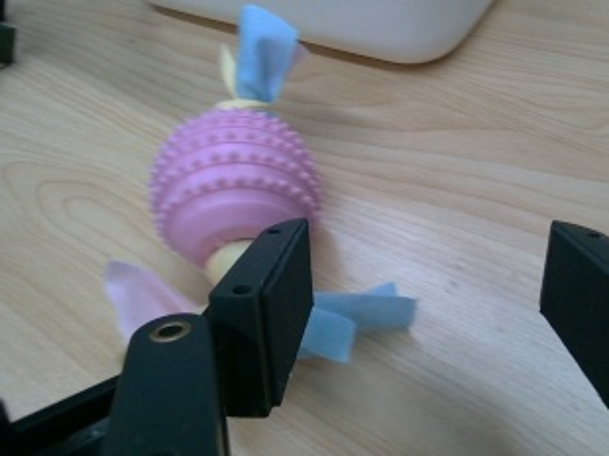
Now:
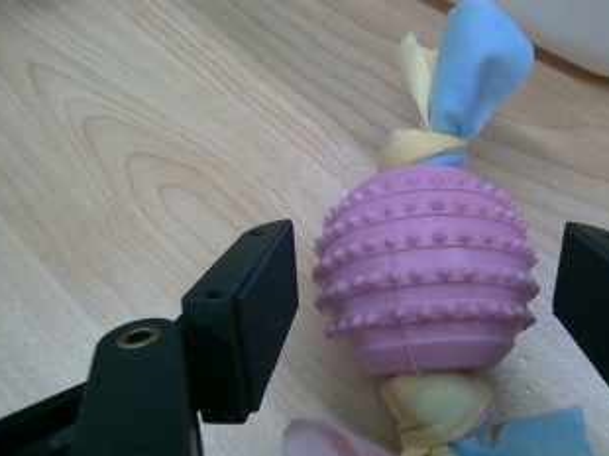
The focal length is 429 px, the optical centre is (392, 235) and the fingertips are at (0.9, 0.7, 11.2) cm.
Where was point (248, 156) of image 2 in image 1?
[136, 167]
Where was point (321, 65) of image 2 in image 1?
[194, 99]
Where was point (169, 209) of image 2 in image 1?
[70, 214]
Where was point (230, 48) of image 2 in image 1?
[123, 99]
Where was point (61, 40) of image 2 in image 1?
out of view
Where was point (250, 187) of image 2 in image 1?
[137, 188]
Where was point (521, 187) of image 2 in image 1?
[348, 148]
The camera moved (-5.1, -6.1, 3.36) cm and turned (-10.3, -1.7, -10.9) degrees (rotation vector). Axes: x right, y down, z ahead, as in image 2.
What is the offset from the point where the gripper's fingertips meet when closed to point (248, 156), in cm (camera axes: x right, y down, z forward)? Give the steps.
Match in image 1: (136, 167)
Lens distortion: small
With the camera's turn undone = (136, 167) rotated by (10.3, 1.7, 10.9) degrees = (165, 38)
Shift in y = 38 - 156 = -118 px
Pixels from centre = 38 - 235 = -197 px
Depth = (focal length * move down - pixels from centre * move ahead) / shift = (429 * (-6.1) - (-197) * 3.36) / (-118) = (-2616.9 - (-661.92)) / (-118) = -1954.98 / (-118) = 16.6 cm
Right of the camera = (x - centre x) * depth / focal length = (248 - 392) * 16.6 / 429 = -5.6 cm
Down from the camera = (y - centre y) * depth / focal length = (156 - 235) * 16.6 / 429 = -3.1 cm
Offset = (right, down, depth) - fingertips = (-5.6, -3.1, 16.6) - (0.9, 0.7, 11.2) = (-6.5, -3.8, 5.4) cm
Between the fingers? no
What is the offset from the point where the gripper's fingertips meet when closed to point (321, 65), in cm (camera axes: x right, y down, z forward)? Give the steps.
Match in image 1: (194, 99)
Lens distortion: small
With the camera's turn undone = (194, 99) rotated by (10.3, 1.7, 10.9) degrees = (232, -27)
Shift in y = -27 - 65 = -92 px
Pixels from centre = -27 - 235 = -262 px
Depth = (focal length * move down - pixels from centre * move ahead) / shift = (429 * (-6.1) - (-262) * 3.36) / (-92) = (-2616.9 - (-880.32)) / (-92) = -1736.58 / (-92) = 18.9 cm
Right of the camera = (x - centre x) * depth / focal length = (321 - 392) * 18.9 / 429 = -3.1 cm
Down from the camera = (y - centre y) * depth / focal length = (65 - 235) * 18.9 / 429 = -7.5 cm
Offset = (right, down, depth) - fingertips = (-3.1, -7.5, 18.9) - (0.9, 0.7, 11.2) = (-4.0, -8.2, 7.7) cm
Between the fingers? no
